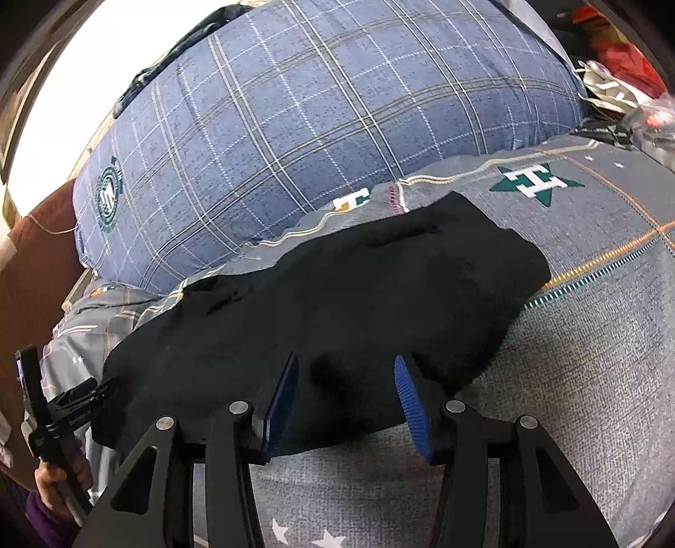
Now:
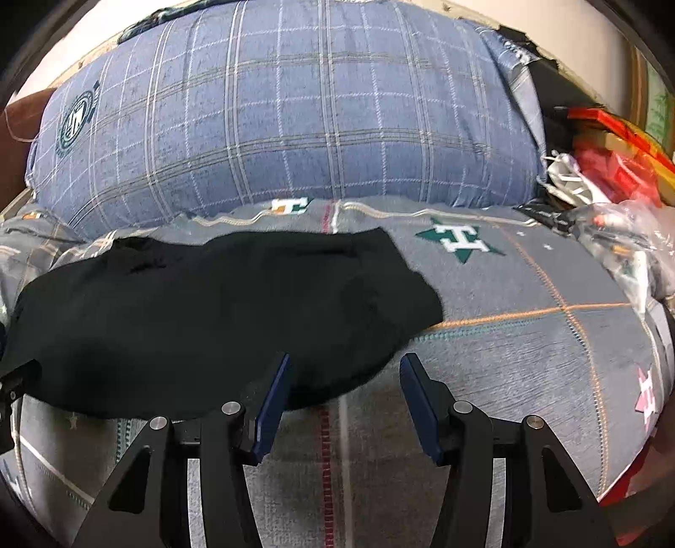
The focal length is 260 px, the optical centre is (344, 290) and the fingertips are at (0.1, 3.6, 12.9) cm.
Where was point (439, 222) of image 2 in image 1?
[508, 170]
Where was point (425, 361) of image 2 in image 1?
[542, 330]
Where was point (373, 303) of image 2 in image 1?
[468, 276]
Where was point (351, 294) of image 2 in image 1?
[440, 272]
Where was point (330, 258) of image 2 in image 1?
[407, 240]
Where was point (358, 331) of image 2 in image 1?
[460, 310]
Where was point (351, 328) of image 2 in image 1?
[451, 309]
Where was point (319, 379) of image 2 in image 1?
[433, 372]
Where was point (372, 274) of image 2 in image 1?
[458, 244]
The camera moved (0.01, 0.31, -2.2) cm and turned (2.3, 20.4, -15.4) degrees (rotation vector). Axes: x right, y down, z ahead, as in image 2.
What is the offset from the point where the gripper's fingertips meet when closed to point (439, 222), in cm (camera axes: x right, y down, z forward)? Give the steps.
In image 1: (508, 170)
Lens distortion: too large to triangulate
Estimated depth ≈ 31.3 cm
Right of the camera ≈ 12.3 cm
Down from the camera ≈ -8.8 cm
From the fingertips = (right, down, depth) - fingertips = (12.3, -8.8, 31.3) - (0.1, 3.6, 12.9) = (12.2, -12.4, 18.4) cm
Between the fingers? no
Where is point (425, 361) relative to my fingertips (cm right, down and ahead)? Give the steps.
In image 1: (542, 330)
Lens distortion: too large to triangulate
Estimated depth ≈ 16.6 cm
Right of the camera ≈ 5.5 cm
Down from the camera ≈ 4.8 cm
From the fingertips = (right, down, depth) - fingertips = (5.5, 4.8, 16.6) - (0.1, 3.6, 12.9) = (5.4, 1.2, 3.7) cm
Between the fingers? no
